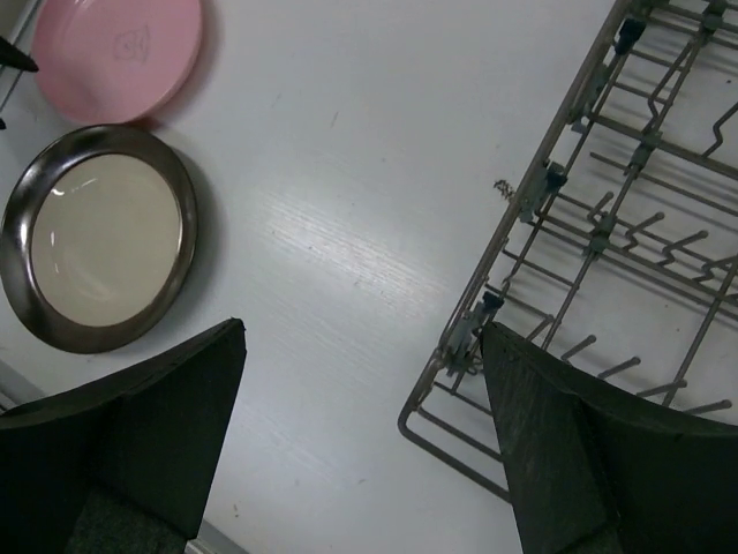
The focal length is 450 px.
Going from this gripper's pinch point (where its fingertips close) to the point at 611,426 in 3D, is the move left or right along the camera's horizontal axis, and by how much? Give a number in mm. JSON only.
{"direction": "right", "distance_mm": 41}

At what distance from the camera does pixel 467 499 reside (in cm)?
36.3

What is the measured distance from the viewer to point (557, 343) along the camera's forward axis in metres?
0.360

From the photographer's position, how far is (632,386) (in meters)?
0.345

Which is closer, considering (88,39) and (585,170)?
(585,170)

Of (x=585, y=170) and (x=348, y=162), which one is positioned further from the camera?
(x=348, y=162)

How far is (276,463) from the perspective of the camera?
39.9cm

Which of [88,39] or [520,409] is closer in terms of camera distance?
[520,409]

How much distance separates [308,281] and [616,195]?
0.889 ft

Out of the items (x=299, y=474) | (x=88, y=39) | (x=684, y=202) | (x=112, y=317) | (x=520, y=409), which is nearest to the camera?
(x=520, y=409)

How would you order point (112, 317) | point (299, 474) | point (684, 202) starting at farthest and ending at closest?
point (112, 317), point (299, 474), point (684, 202)

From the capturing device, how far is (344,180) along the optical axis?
416mm

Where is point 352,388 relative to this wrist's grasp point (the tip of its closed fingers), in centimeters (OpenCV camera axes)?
(-1.7, 8.0, 24.3)

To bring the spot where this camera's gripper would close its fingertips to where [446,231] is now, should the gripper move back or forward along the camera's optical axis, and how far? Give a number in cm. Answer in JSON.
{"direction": "forward", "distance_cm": 24.2}

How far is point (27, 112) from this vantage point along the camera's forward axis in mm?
501

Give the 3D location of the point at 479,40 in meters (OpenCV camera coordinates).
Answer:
(0.090, -0.210, 0.405)

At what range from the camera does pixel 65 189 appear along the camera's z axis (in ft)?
1.511

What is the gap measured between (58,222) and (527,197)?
1.500 feet

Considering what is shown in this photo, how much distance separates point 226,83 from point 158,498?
44.5 centimetres

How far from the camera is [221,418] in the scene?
128 millimetres

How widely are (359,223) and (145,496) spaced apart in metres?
0.334

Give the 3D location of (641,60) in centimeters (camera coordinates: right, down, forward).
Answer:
(22.0, -17.8, 37.4)

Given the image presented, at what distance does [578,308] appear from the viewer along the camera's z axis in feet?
1.176

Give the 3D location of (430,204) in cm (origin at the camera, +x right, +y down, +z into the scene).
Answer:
(4.5, -6.0, 39.7)

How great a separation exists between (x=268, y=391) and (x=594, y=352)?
27.8 cm

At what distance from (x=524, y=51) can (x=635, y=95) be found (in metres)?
0.101

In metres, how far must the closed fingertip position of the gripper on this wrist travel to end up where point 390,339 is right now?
0.245
